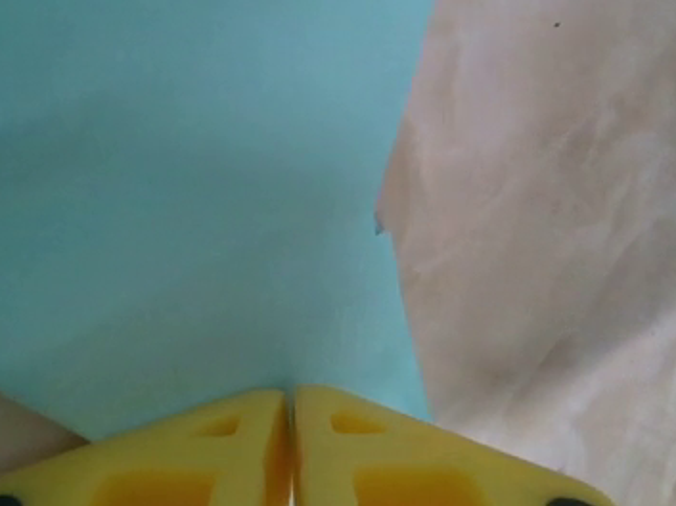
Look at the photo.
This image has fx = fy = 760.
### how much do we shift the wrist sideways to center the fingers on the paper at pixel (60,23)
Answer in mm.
Probably 19 millimetres to the left.

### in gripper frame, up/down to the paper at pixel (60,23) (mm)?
Go 53 millimetres up.

